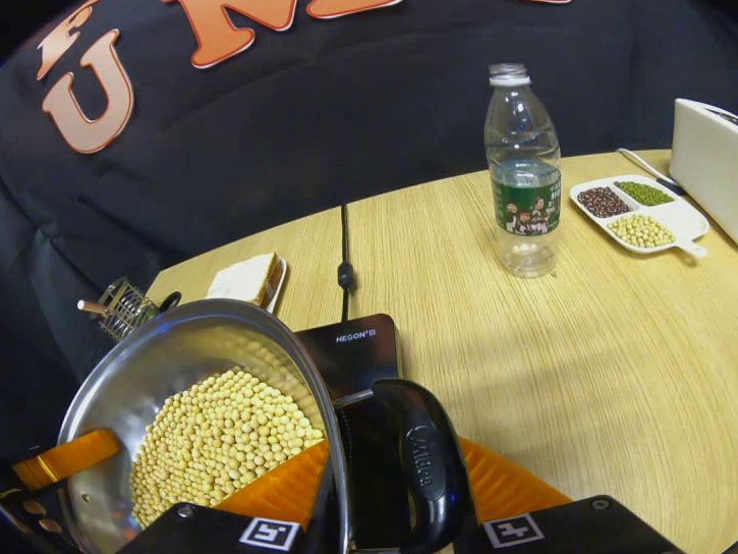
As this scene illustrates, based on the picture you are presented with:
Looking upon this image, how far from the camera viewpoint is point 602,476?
0.444 feet

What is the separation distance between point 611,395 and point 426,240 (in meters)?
0.288

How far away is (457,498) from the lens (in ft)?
0.240

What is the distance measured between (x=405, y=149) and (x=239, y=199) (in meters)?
0.329

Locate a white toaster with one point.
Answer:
(736, 175)

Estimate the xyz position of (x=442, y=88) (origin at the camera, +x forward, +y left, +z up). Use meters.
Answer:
(0.445, -0.114, 0.356)

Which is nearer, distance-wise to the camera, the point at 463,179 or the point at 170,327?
the point at 170,327

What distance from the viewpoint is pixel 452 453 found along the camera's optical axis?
90mm

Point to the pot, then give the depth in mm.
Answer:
(170, 362), 210 mm

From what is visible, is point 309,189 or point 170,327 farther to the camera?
point 309,189

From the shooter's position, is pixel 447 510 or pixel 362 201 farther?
pixel 362 201

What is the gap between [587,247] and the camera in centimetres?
29.6

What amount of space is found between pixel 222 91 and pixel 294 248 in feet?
1.111

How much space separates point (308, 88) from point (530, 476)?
57.1 cm

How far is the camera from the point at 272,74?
0.411m

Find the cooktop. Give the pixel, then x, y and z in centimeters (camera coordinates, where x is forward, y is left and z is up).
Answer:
(356, 352), at (23.5, 0.9, -6.4)

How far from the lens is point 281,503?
0.075 metres

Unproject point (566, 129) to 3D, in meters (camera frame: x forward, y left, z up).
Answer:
(0.474, -0.363, 0.323)

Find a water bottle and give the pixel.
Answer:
[521, 178]

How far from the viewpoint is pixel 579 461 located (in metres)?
0.151

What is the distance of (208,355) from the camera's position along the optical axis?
0.211 metres
